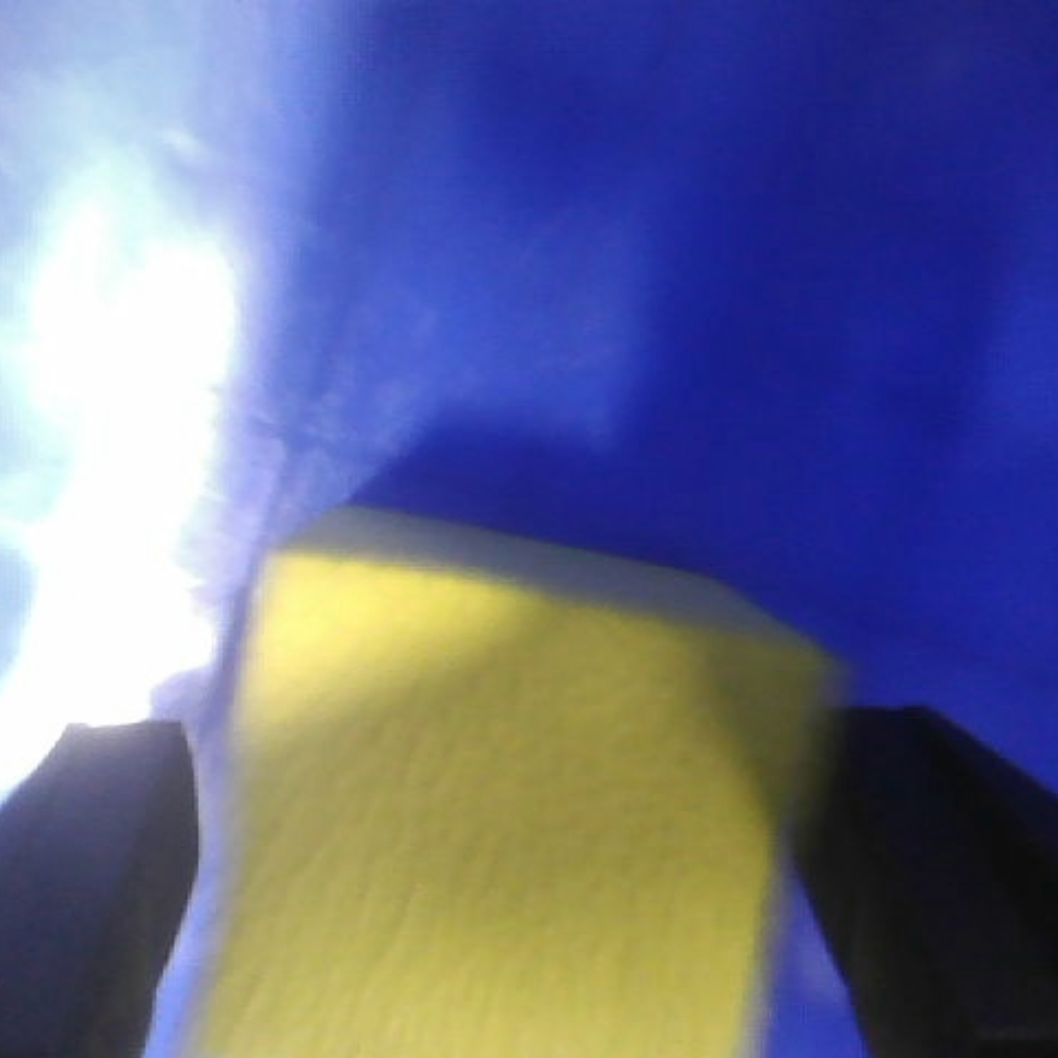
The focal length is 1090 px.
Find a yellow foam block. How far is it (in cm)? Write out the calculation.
Location: (525, 754)
Edge pixels: (239, 775), (774, 872)
Span in pixels = sqrt((774 - 239)^2 + (872 - 775)^2) = 544 px
Physical span ≈ 4.9 cm
Distance from the camera = focal length * physical span / span in pixels = 1090 * 4.9 / 544 = 9.8 cm
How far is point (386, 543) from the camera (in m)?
0.11
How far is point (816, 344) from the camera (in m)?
0.14
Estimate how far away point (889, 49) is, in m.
0.14
